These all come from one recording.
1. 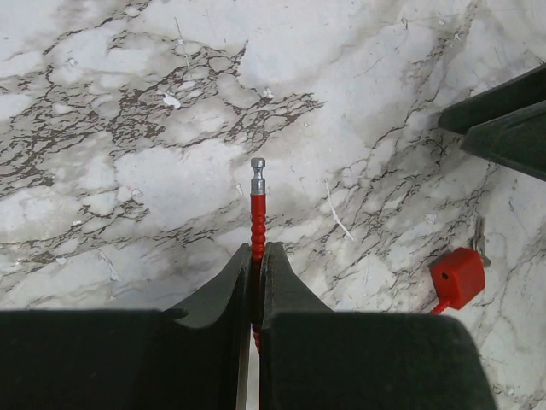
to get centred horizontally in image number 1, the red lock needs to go left.
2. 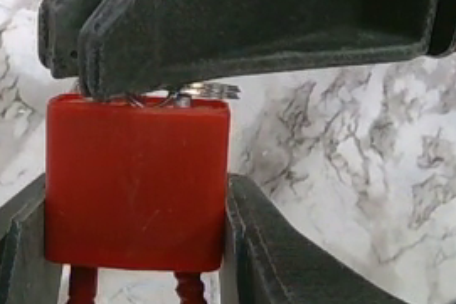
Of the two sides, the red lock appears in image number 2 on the left.
